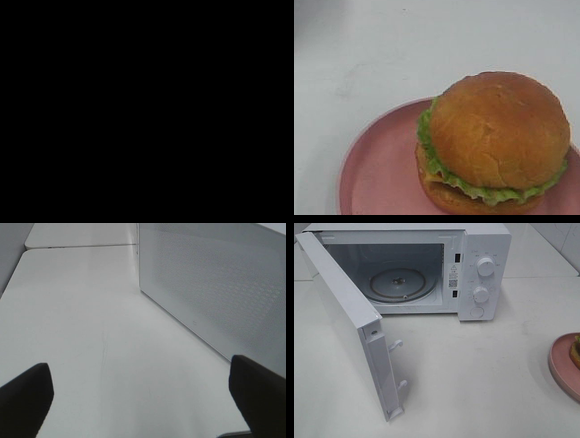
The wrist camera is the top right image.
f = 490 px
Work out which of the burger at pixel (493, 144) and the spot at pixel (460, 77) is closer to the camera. burger at pixel (493, 144)
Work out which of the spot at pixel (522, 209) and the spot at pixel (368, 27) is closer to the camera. spot at pixel (522, 209)
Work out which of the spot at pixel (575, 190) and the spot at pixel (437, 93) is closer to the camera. spot at pixel (575, 190)
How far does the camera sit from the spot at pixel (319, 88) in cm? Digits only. 49.8
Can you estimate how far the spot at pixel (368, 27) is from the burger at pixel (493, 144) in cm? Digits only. 28.6
